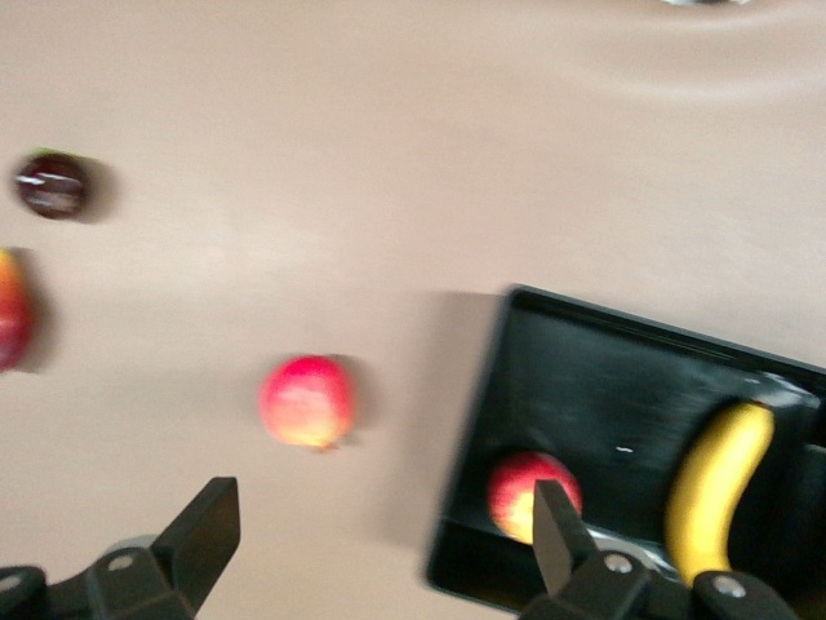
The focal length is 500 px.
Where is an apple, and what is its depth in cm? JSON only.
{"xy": [305, 399], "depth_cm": 40.7}
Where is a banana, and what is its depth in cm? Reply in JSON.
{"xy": [718, 468], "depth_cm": 42.1}
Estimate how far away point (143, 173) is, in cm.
47.4
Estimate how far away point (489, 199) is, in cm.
45.2
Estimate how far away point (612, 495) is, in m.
0.463
